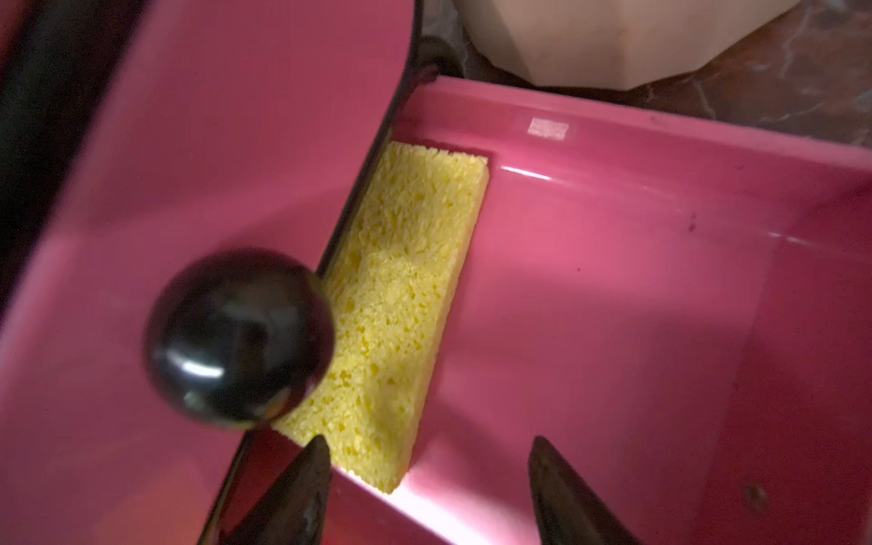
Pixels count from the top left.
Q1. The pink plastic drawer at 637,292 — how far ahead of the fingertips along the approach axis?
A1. roughly 3.3 cm

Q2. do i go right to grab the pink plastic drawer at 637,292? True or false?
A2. true

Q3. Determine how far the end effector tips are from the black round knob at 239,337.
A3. roughly 7.0 cm

